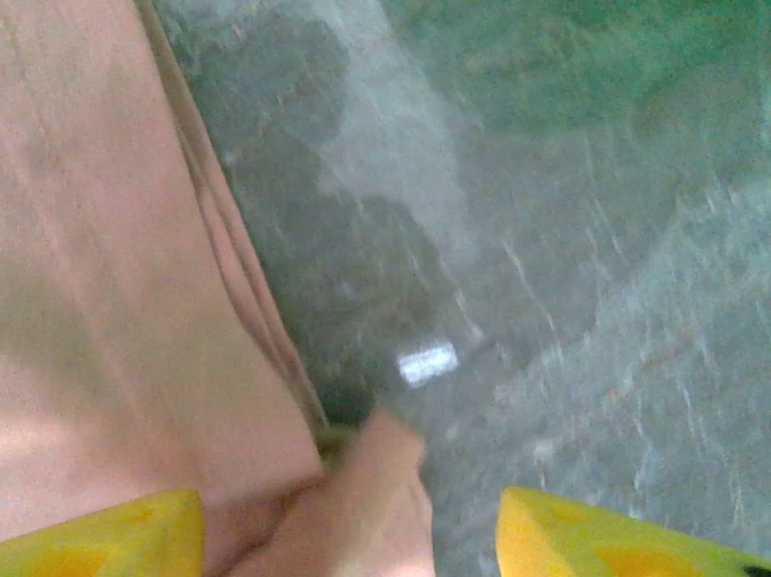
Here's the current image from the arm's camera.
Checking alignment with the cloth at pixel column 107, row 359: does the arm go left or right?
Left for the cloth at pixel column 107, row 359.
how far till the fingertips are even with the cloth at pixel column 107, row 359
The cloth at pixel column 107, row 359 is 0.027 metres ahead.
